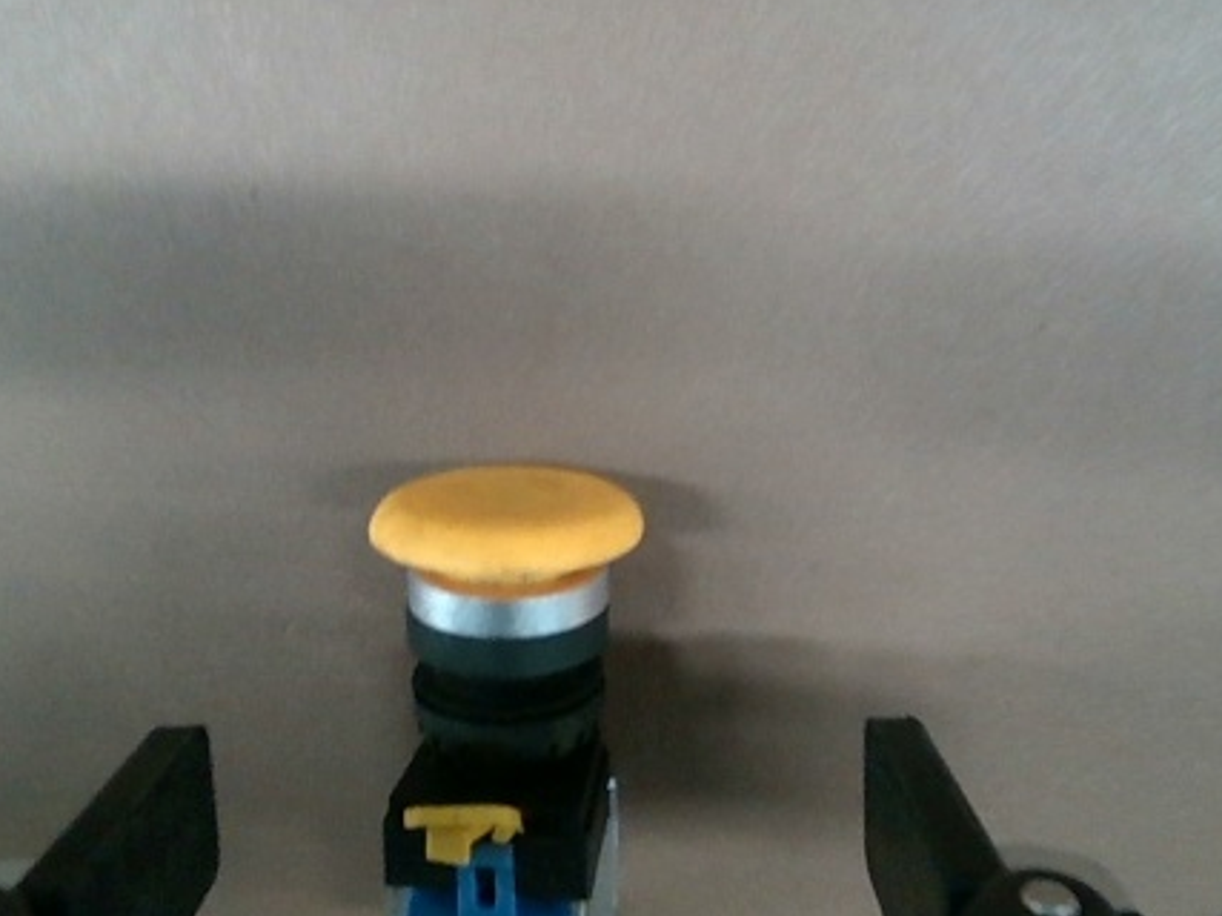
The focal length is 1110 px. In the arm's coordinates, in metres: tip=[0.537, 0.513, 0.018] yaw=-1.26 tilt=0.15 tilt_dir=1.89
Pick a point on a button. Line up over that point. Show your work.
Button: at (507, 745)
Going straight down, the gripper lands at: (540, 739)
Gap right in the image ≈ -0.003 m
Gap up in the image ≈ 0.001 m
Image right, in the arm's axes = (cos(yaw), sin(yaw)) = (cos(-1.26), sin(-1.26)) = (0.306, -0.952)
Image up, in the arm's axes = (-sin(yaw), cos(yaw)) = (0.952, 0.306)
Move = gap right × image right + gap up × image up = -0.003 × (0.306, -0.952) + 0.001 × (0.952, 0.306) = (0.000, 0.003) m
Target = tip + move = (0.537, 0.513) + (0.000, 0.003) = (0.537, 0.516) m
Distance to move = √(0.000² + 0.003²) = 0.003 m
Lined up before the move (within 0.02 m)? 0.003 < 0.02, so yes
